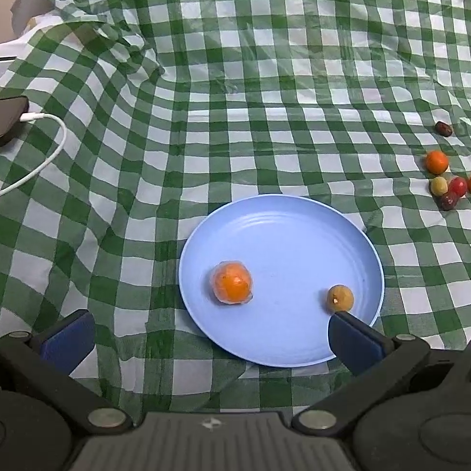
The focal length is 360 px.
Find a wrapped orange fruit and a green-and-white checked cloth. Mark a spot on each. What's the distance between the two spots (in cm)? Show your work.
Wrapped orange fruit: at (232, 282), depth ≈ 31.2 cm
Green-and-white checked cloth: at (273, 74), depth ≈ 57.6 cm
Offset across the image ≈ 32.3 cm
Depth offset = 57.6 − 31.2 = 26.4 cm
Distance = √(offset across the image² + depth offset²) = √(32.3² + 26.4²) = 41.7 cm
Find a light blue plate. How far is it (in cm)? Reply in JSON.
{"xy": [283, 242], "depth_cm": 37.6}
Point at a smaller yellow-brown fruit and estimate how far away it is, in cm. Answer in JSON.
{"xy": [341, 298], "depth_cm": 30.8}
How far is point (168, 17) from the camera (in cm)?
53.8
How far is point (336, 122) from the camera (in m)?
0.53
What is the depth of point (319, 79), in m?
0.57
